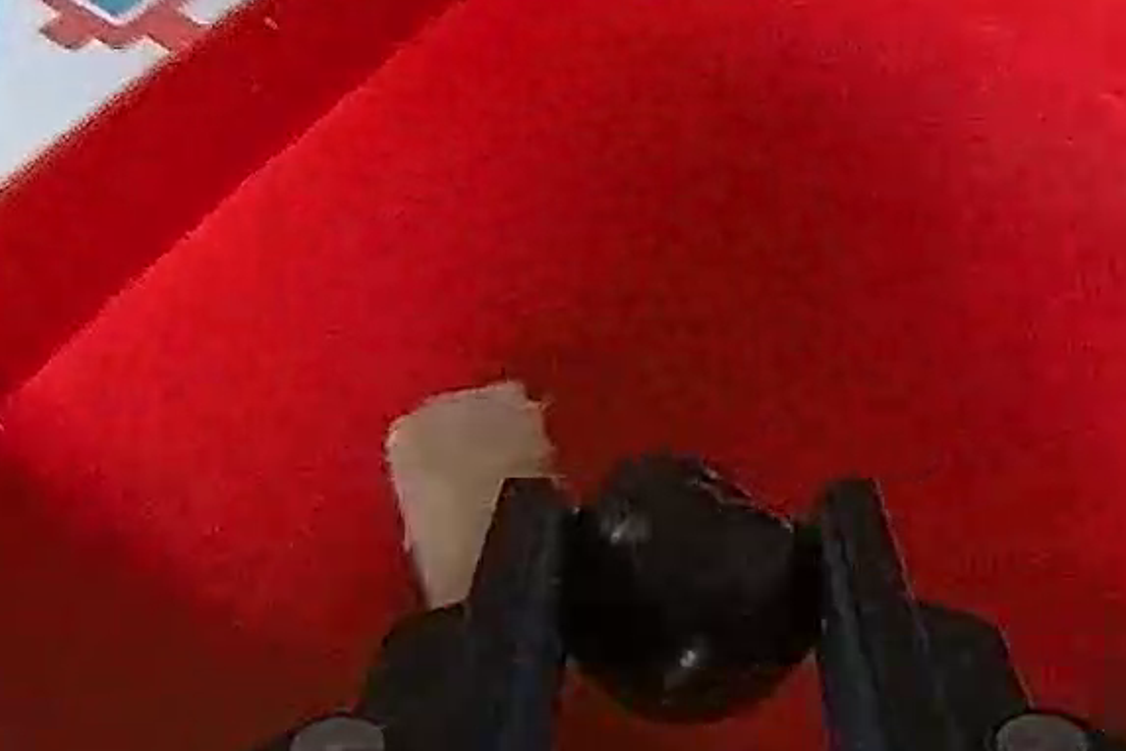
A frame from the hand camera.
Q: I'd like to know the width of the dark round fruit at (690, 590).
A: Probably around 2.6 cm.
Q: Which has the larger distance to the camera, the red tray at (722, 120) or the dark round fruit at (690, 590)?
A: The red tray is the farther one.
